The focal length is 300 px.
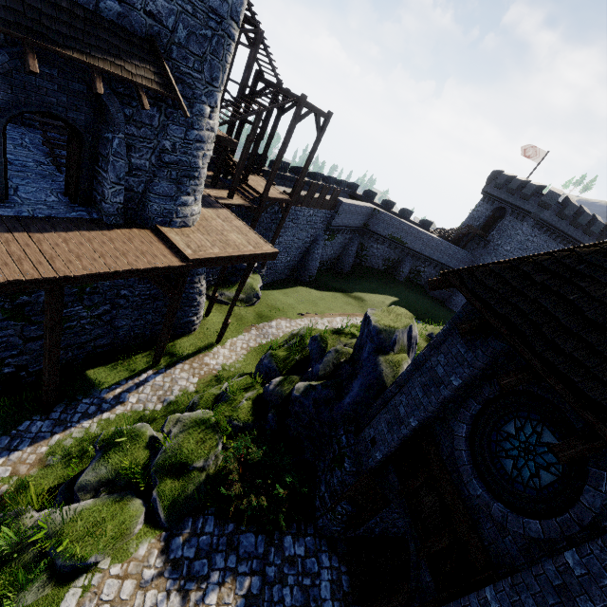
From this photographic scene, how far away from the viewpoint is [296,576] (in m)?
7.59

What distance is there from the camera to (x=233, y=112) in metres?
15.4

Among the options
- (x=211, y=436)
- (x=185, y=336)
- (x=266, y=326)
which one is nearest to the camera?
(x=211, y=436)

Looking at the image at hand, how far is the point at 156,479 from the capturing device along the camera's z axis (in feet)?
27.1

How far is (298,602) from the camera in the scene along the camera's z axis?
7.21 m

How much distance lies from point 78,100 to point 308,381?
11.2 meters

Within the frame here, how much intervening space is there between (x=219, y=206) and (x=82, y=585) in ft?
49.2

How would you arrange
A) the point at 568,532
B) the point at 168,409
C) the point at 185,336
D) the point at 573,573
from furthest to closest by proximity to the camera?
the point at 185,336
the point at 168,409
the point at 568,532
the point at 573,573

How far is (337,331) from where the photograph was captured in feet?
42.3

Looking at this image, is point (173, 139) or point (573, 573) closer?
point (573, 573)

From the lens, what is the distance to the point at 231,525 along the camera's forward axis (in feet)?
26.0

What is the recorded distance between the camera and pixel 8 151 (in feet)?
37.5

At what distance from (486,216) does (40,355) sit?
4813 centimetres

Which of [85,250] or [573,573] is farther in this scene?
[85,250]

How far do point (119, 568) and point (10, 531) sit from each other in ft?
7.96

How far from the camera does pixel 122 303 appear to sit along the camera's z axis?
12.7m

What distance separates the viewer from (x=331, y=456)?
9.16m

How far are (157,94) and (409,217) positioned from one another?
37685 millimetres

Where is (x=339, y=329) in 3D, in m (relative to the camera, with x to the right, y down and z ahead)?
(1.52, 1.12, 12.99)

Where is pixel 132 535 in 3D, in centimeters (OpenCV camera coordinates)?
(-411, 557, 729)

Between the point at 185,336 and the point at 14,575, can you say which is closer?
the point at 14,575

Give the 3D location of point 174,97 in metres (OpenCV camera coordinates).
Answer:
(-3.91, -6.28, 9.24)

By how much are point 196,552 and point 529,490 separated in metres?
7.39
